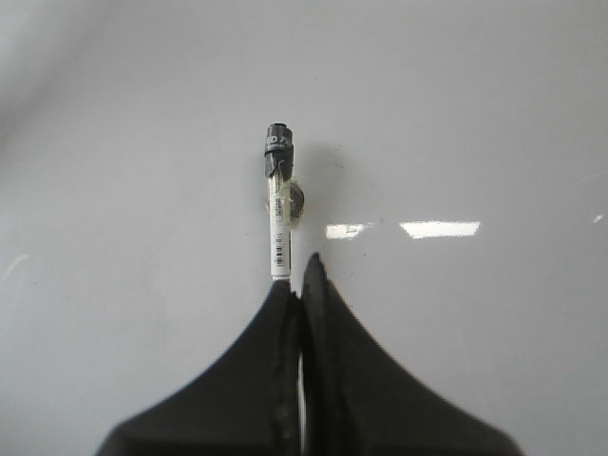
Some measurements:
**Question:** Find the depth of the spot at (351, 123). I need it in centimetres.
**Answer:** Depth: 37.2 cm.

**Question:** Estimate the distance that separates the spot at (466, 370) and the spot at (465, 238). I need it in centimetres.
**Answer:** Approximately 9.7 cm.

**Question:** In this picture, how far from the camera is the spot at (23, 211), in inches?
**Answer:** Depth: 14.1 in.

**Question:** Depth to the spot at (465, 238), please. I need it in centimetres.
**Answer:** I'd say 35.9 cm.

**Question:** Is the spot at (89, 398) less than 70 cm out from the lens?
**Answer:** Yes

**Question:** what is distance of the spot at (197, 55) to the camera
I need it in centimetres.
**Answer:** 38.0 cm.

